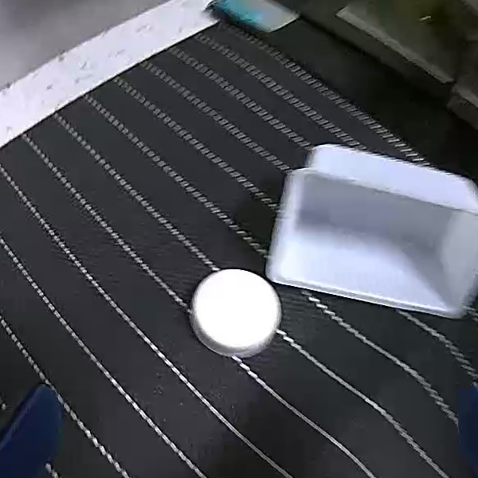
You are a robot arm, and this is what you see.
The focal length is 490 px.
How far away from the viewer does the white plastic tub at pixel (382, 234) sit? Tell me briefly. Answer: The range from the camera to the white plastic tub at pixel (382, 234) is 18.7 cm.
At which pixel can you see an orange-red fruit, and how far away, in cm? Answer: No orange-red fruit in view, so I can't say.
